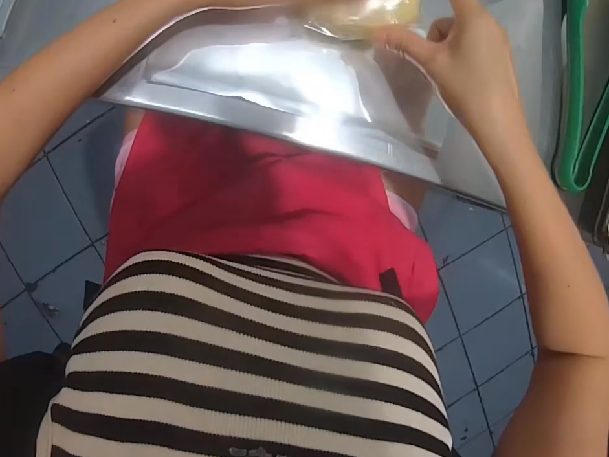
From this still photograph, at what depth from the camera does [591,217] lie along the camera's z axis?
373 mm

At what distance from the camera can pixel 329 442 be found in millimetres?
175

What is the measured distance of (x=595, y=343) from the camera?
0.235 metres

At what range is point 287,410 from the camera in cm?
18.5

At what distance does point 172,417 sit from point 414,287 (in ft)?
1.113

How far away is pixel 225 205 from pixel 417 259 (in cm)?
22.3

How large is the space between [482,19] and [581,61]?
0.197 metres

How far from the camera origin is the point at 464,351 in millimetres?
1356

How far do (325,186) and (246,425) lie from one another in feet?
1.021

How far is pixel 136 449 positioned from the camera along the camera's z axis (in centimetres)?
14.5

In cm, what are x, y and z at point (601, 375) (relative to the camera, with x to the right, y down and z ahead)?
(22.4, 11.0, 22.5)

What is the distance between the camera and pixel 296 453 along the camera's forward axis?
0.167m

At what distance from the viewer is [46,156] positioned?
3.203ft

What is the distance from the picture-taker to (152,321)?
0.206 meters

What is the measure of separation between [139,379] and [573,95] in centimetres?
43.3

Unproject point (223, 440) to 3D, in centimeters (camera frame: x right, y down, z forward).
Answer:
(-3.9, 9.8, 16.4)

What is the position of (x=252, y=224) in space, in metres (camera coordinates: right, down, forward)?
(-0.051, -0.004, 0.383)
